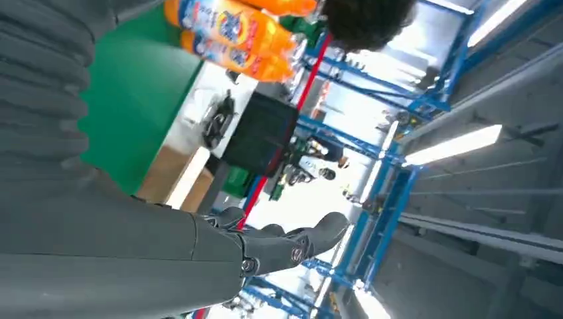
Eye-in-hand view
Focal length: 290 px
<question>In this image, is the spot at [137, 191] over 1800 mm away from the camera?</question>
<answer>nope</answer>
